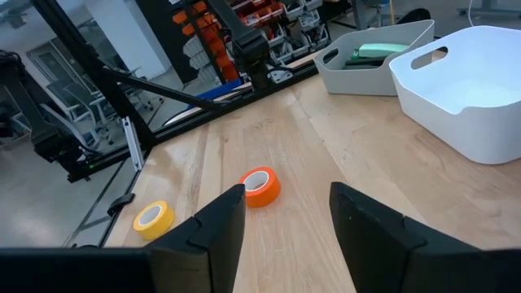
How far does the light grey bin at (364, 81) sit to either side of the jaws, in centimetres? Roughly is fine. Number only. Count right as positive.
18

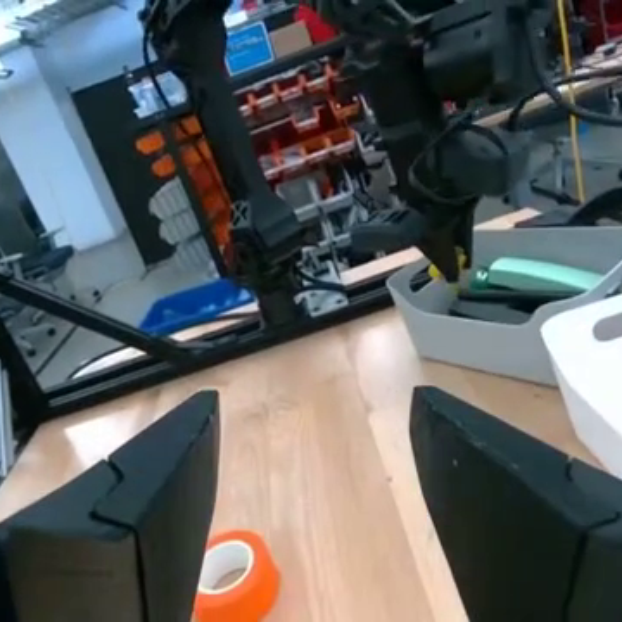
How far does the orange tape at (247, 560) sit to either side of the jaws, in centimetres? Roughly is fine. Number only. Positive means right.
-2

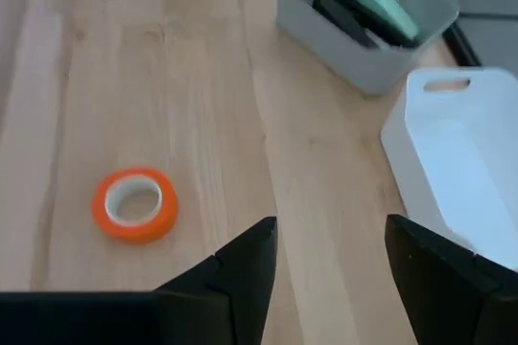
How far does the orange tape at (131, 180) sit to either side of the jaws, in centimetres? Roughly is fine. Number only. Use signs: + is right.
-15

